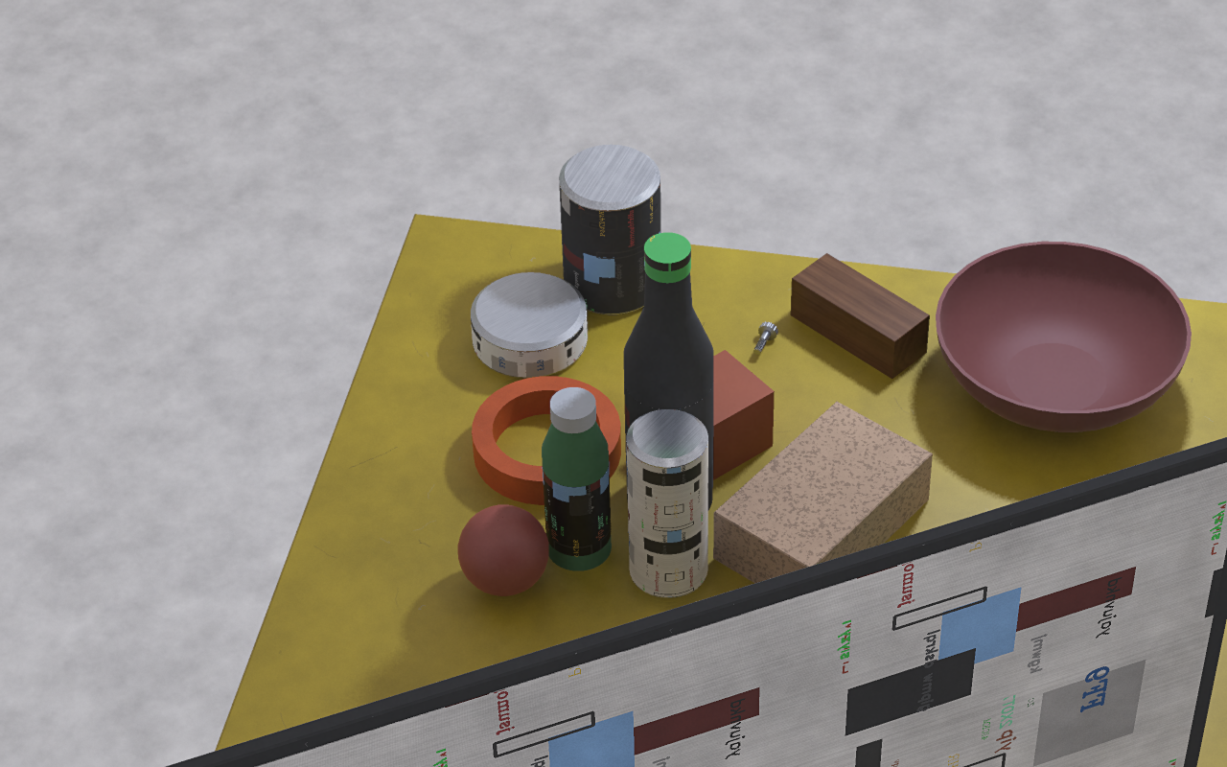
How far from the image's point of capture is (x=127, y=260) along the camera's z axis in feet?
11.272

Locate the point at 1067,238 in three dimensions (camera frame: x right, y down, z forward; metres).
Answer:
(0.565, -0.181, 3.429)

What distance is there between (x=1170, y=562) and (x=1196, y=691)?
0.115m

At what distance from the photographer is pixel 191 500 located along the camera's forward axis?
313.5 centimetres

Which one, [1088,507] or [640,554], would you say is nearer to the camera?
[1088,507]

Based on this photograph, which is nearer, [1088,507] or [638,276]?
[1088,507]

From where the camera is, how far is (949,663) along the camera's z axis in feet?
4.301

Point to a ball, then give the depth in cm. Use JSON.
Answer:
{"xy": [503, 550], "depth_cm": 181.7}

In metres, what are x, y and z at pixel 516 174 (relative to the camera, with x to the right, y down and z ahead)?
(-0.125, -0.269, 3.541)

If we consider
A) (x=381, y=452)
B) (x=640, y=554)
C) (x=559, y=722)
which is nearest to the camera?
(x=559, y=722)

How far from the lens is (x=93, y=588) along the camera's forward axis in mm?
3042

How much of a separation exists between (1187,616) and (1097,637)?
2.03 inches

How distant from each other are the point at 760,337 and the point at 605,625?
0.292 m

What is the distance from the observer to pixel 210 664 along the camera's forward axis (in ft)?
9.706

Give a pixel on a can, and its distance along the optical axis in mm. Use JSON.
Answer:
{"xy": [667, 502], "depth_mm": 1785}

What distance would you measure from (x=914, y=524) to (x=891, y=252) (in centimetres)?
154.6

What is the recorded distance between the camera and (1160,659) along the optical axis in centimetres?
137.6

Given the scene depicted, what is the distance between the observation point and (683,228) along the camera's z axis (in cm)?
345.7

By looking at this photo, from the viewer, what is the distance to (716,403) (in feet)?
6.272
